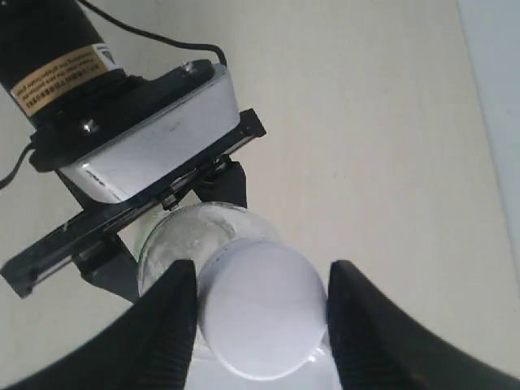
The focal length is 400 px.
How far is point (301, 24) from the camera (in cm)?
47.0
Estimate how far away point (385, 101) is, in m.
0.482
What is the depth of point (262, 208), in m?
0.388
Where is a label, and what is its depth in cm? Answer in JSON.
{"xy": [84, 64], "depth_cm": 19.5}
